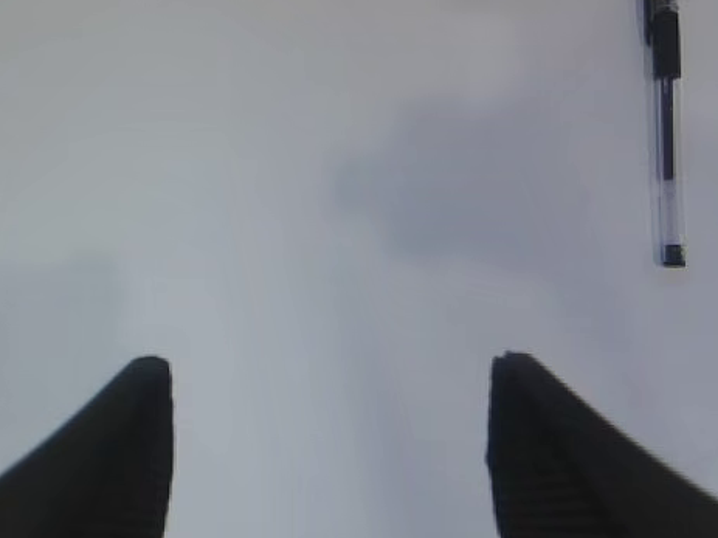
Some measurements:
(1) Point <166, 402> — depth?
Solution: By my estimate, point <166, 402> is 11.5 cm from the camera.
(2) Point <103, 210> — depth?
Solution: By my estimate, point <103, 210> is 31.3 cm from the camera.
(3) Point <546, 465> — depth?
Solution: By my estimate, point <546, 465> is 9.7 cm from the camera.
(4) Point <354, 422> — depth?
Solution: By my estimate, point <354, 422> is 30.9 cm from the camera.
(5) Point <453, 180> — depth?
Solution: By my estimate, point <453, 180> is 32.5 cm from the camera.
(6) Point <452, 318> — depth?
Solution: By my estimate, point <452, 318> is 31.7 cm from the camera.
